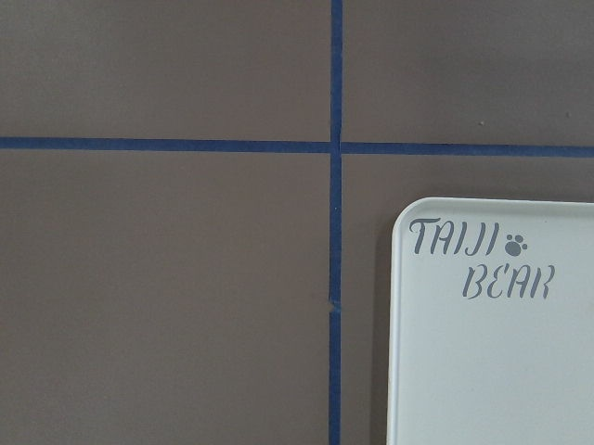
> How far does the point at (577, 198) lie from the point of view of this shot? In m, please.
The point at (577, 198) lies at roughly 0.378 metres from the camera.
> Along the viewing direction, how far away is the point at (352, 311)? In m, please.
The point at (352, 311) sits 0.368 metres from the camera.
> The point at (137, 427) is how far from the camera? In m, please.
The range from the camera to the point at (137, 427) is 0.359 metres.
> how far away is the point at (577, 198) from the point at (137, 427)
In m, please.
Going straight from the point at (137, 427) to the point at (577, 198) covers 0.426 metres.
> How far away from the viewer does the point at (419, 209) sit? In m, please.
Along the camera's viewing axis, the point at (419, 209) is 0.366 metres out.
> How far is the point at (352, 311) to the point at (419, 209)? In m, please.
The segment joining the point at (352, 311) and the point at (419, 209) has a length of 0.103 metres.
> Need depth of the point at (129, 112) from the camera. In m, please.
The scene depth at the point at (129, 112) is 0.363 metres.
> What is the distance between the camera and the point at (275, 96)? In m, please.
From where the picture was taken, the point at (275, 96) is about 0.368 metres away.
